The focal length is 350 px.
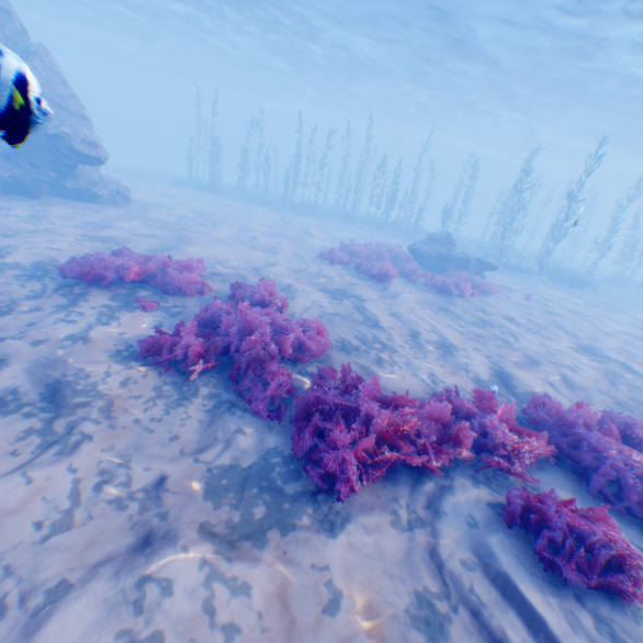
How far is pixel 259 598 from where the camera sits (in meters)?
2.71

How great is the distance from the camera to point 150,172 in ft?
122

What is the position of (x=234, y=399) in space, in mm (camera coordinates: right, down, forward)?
(-1215, 1110, 4957)

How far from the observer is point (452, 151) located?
68.6m

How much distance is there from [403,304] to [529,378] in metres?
4.29

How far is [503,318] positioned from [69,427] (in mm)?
11825

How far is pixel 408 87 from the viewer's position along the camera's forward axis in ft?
113

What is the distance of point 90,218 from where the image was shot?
1330cm

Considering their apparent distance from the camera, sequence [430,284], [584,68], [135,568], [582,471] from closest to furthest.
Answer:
1. [135,568]
2. [582,471]
3. [430,284]
4. [584,68]

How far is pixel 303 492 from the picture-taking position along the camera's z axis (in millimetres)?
3713

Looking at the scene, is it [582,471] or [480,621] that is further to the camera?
[582,471]

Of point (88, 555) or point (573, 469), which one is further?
point (573, 469)

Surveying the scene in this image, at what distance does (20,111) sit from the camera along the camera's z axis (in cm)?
228

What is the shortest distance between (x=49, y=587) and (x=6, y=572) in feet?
1.18

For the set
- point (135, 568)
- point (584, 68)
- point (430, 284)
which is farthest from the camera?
point (584, 68)

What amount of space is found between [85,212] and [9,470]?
1368 cm

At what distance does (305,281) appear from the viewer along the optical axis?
11172mm

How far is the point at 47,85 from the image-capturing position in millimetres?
16086

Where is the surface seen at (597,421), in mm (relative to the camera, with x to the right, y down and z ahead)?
(4609, 1679, 5663)

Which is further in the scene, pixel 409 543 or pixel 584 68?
pixel 584 68

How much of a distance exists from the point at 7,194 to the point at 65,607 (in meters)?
17.3

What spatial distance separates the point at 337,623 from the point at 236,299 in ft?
20.9

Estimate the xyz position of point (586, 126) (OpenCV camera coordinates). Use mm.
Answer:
(25945, -18974, 33878)
